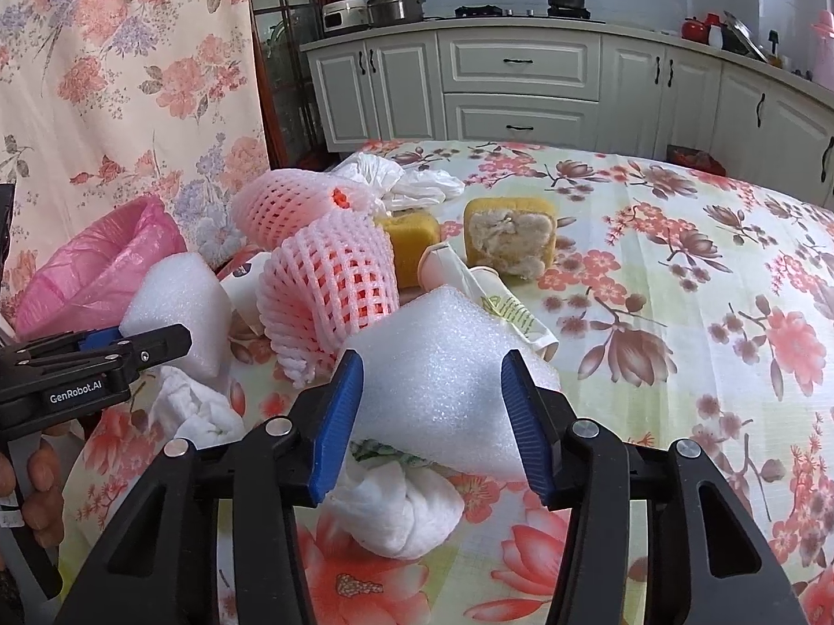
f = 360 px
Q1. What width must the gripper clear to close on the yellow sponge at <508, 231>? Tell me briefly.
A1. About 6.2 centimetres across.

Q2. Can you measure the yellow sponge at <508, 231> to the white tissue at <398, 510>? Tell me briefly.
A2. ~17.8 centimetres

